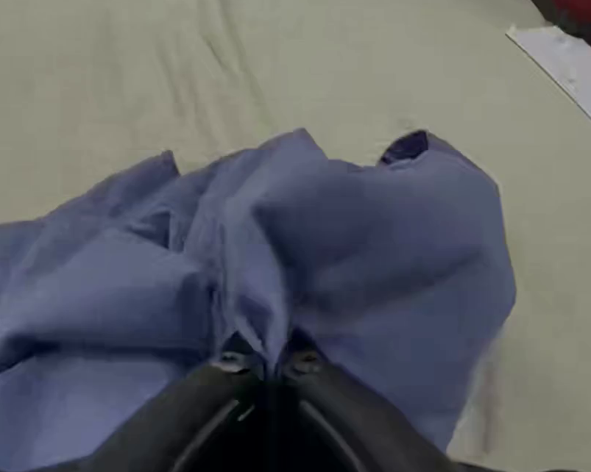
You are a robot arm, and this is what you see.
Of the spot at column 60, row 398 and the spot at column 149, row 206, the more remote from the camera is the spot at column 149, row 206.
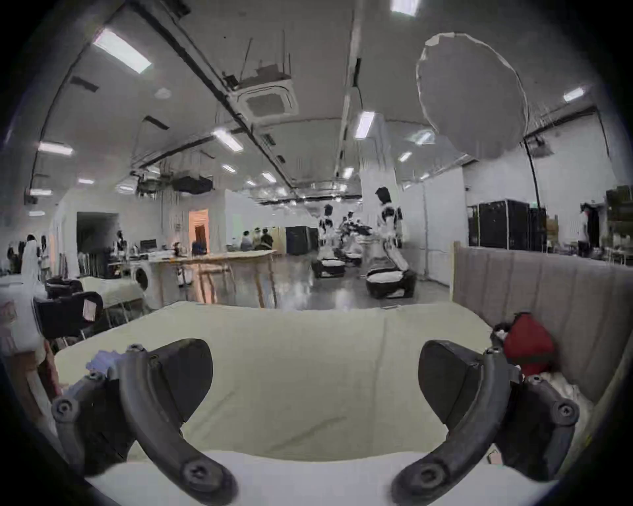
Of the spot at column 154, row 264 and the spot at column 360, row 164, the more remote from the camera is the spot at column 360, row 164.
